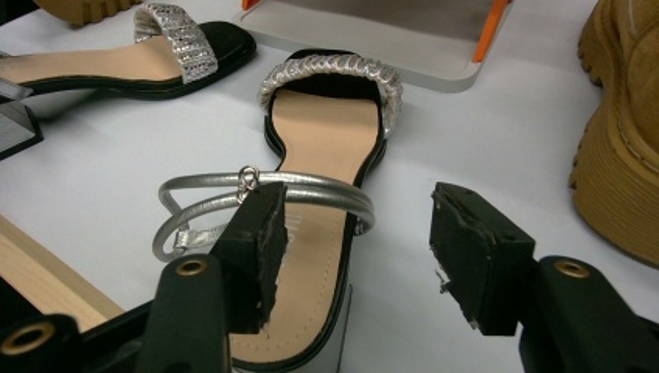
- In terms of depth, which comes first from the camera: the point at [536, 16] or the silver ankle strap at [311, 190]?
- the silver ankle strap at [311, 190]
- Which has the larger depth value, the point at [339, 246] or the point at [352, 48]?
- the point at [352, 48]
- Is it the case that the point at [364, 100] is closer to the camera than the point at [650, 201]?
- no
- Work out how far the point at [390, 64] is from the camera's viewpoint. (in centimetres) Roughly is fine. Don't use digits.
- twenty-seven centimetres
